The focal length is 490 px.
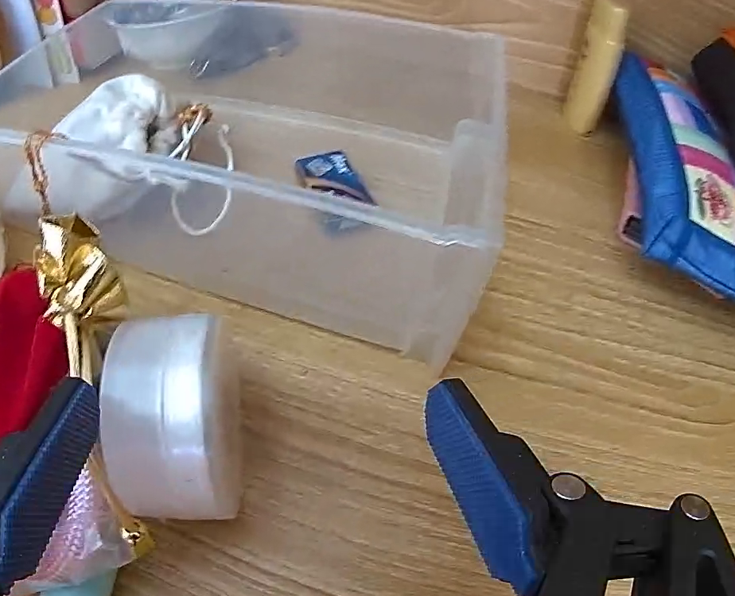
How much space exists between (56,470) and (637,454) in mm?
213

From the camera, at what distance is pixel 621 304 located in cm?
23.5

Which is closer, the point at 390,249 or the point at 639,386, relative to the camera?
the point at 390,249

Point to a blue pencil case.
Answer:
[698,200]

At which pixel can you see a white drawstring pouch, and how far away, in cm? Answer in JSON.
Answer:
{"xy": [125, 121], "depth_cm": 20.2}

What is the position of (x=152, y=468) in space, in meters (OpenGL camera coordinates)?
(-0.053, -0.045, -0.113)

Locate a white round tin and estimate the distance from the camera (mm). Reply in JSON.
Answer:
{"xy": [173, 416], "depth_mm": 115}

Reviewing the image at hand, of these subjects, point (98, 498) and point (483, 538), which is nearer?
point (483, 538)

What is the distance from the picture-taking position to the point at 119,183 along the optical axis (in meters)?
0.16

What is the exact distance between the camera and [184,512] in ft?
0.40

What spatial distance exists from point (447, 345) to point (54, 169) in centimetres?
17.2

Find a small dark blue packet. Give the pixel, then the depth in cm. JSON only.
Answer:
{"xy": [336, 180], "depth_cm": 24.7}

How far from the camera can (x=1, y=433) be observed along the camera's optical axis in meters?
0.10

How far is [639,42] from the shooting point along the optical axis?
0.30m

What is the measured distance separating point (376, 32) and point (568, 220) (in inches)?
5.97

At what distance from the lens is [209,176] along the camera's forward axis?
14.9 centimetres

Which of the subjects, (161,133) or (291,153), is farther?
(291,153)

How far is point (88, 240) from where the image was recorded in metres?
0.13

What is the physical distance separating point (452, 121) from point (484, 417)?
224mm

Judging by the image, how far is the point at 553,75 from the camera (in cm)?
34.3

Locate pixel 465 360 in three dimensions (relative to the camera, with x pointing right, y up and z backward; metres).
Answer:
(0.043, -0.027, -0.207)

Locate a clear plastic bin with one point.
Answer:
(459, 176)
